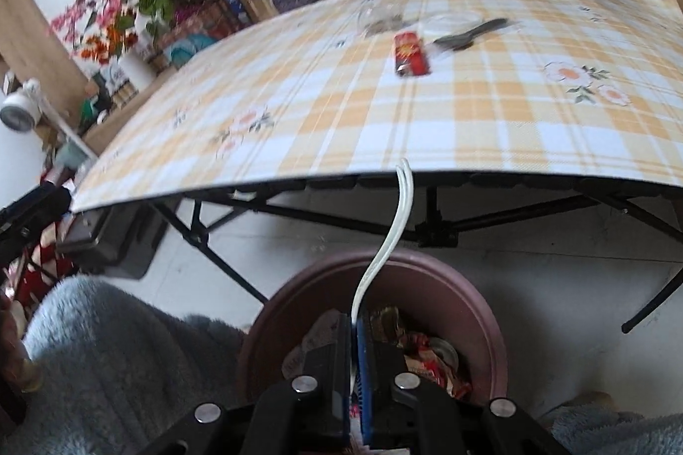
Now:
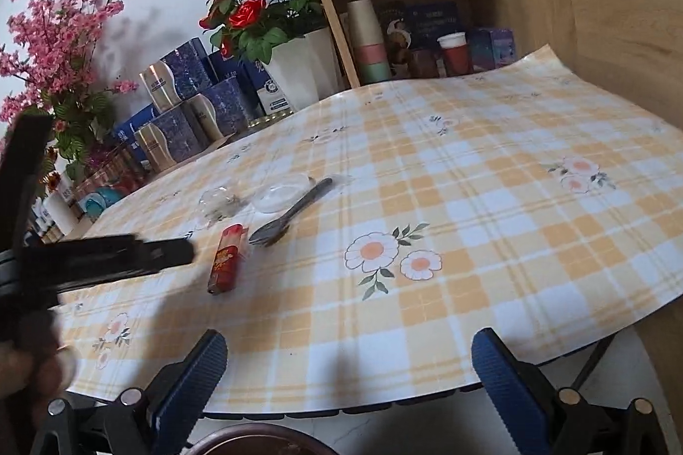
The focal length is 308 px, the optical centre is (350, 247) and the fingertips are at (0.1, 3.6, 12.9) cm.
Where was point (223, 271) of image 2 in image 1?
[414, 58]
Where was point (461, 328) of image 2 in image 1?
[660, 147]
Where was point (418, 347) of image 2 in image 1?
[633, 148]
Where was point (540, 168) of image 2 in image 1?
[682, 75]
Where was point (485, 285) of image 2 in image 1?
[665, 127]
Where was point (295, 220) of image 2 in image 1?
[479, 39]
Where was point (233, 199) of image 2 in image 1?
[397, 17]
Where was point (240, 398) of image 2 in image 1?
[470, 156]
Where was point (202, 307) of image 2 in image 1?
[389, 86]
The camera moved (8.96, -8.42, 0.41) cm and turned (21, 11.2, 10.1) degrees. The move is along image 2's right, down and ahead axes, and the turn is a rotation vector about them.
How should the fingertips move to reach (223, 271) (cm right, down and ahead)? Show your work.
Same point in image 1: (414, 58)
Lens distortion: too large to triangulate
Depth: about 23.6 cm
Right of the camera: about -10.3 cm
Down from the camera: about 2.0 cm
Offset = (right, down, depth) - fingertips = (-10.3, 2.0, 23.6) - (0.1, 3.6, 12.9) = (-10.4, -1.6, 10.7) cm
Is that point where the fingertips would close? no
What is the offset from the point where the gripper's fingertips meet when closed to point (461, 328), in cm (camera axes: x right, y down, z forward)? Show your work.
Same point in image 1: (660, 147)
Lens distortion: too large to triangulate
Depth: about 15.0 cm
Right of the camera: about 5.9 cm
Down from the camera: about 4.2 cm
Offset = (right, down, depth) - fingertips = (5.9, 4.2, 15.0) - (0.1, 3.6, 12.9) = (5.8, 0.6, 2.1) cm
Is that point where the fingertips would close? no
